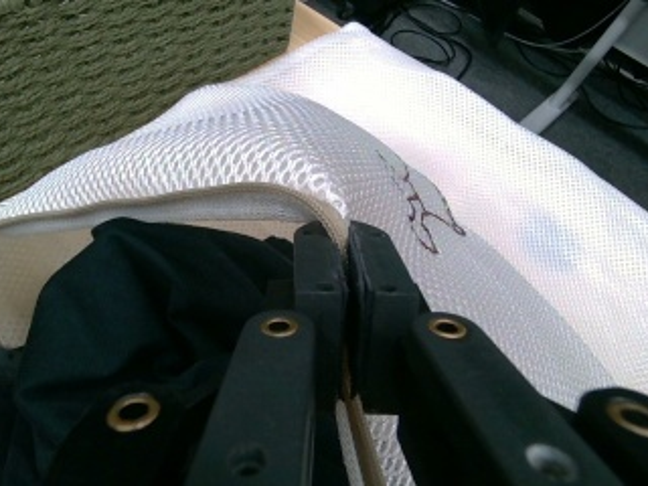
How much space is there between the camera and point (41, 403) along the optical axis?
4.05 inches

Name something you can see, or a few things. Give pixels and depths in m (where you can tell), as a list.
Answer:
- garment [144, 294]: 0.127 m
- mesh [497, 233]

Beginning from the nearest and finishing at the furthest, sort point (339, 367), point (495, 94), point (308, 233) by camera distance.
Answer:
1. point (339, 367)
2. point (308, 233)
3. point (495, 94)

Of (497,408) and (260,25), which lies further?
(260,25)

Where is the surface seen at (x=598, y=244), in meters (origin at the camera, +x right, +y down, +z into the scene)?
(0.202, 0.001, 0.334)

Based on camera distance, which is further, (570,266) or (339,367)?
(570,266)

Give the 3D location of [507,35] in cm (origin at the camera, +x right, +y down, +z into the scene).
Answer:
(66.9, -76.1, 164.3)

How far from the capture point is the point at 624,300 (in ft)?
1.032

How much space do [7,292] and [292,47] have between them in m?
0.315

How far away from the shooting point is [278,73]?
0.371 m

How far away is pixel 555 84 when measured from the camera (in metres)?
1.568

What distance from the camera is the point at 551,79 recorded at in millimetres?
1581

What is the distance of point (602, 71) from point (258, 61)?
1.680 m

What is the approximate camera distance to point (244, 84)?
0.360m

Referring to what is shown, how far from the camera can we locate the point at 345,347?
0.286 feet

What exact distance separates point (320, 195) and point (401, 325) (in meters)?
0.047

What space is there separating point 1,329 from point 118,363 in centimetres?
11.4

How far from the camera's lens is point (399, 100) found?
37.6cm
